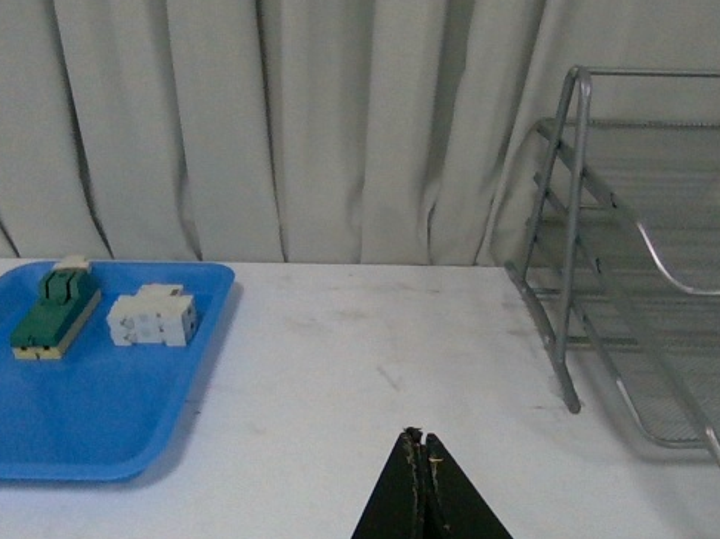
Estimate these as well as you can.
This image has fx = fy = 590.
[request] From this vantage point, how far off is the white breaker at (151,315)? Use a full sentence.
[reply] The white breaker at (151,315) lies at roughly 57.4 cm from the camera.
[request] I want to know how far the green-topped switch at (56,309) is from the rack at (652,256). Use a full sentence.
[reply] The Euclidean distance from the green-topped switch at (56,309) to the rack at (652,256) measures 54.1 cm.
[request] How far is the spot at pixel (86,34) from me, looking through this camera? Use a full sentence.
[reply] The spot at pixel (86,34) appears at a camera distance of 59.4 cm.
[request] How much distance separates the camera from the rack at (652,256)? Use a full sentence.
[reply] The distance from the camera to the rack at (652,256) comes out to 39.7 cm.
